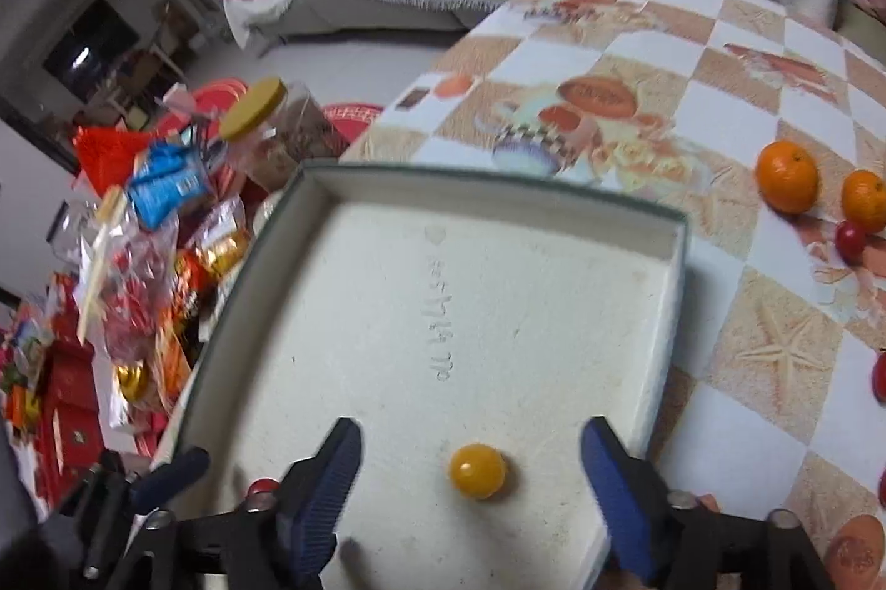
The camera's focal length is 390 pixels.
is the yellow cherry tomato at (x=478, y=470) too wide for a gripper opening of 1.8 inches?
No.
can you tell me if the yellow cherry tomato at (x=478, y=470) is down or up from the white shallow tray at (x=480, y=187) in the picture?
down
